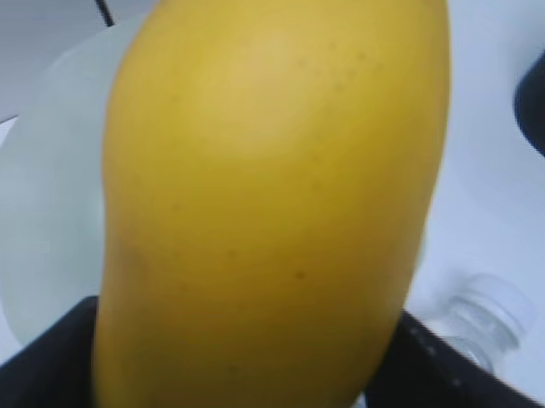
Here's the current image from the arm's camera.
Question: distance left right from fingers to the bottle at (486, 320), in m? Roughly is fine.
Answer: 0.11 m right to line up with the bottle at (486, 320).

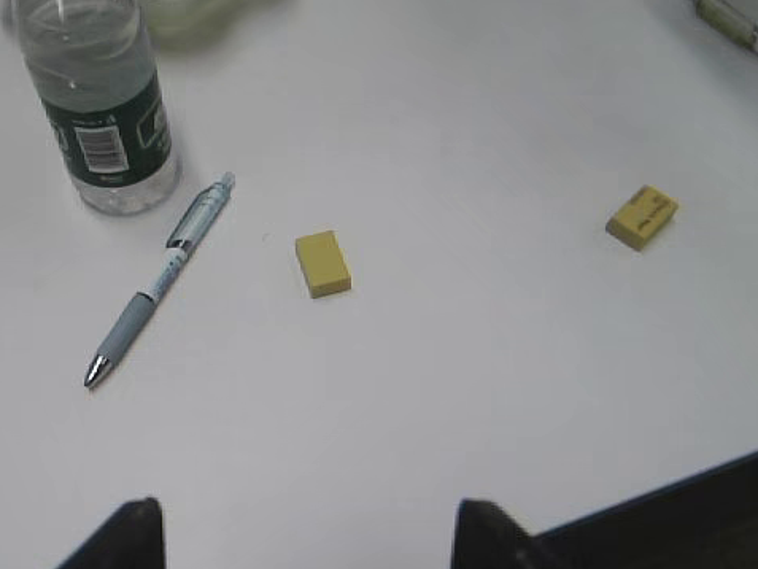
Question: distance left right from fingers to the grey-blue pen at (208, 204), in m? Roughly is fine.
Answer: 0.05 m left to line up with the grey-blue pen at (208, 204).

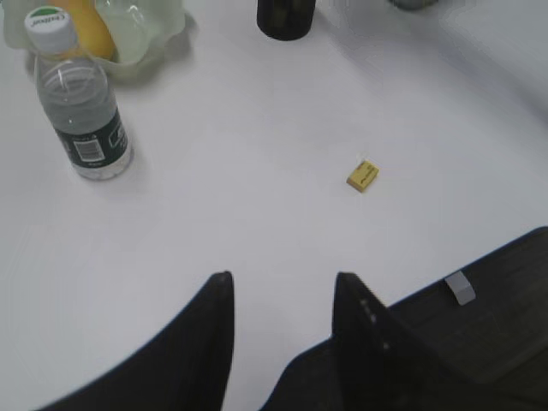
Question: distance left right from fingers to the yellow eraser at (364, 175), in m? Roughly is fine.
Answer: 0.09 m right to line up with the yellow eraser at (364, 175).

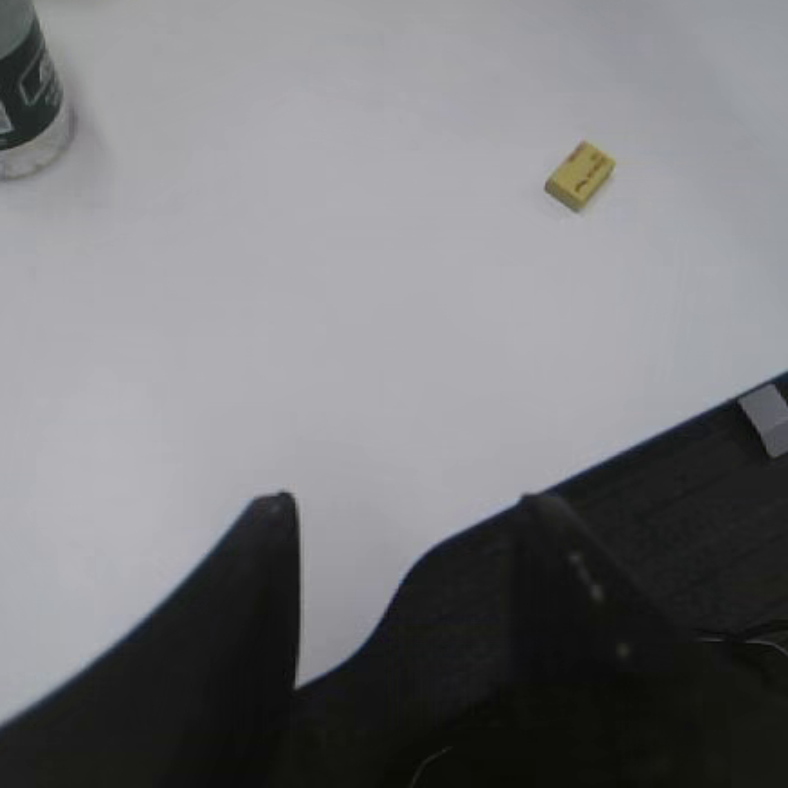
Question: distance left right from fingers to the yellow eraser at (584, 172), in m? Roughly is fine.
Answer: 0.10 m right to line up with the yellow eraser at (584, 172).

